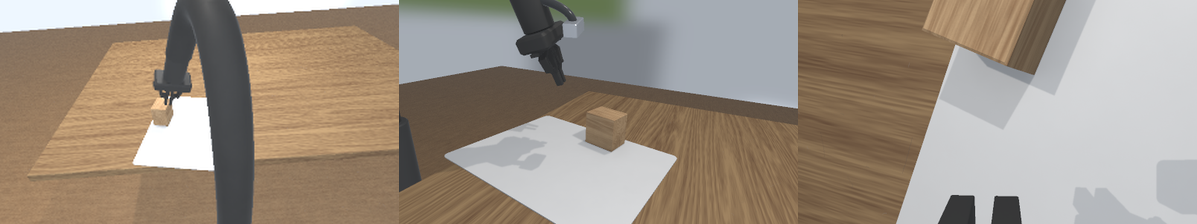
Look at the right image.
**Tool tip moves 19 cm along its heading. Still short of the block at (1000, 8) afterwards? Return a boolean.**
False

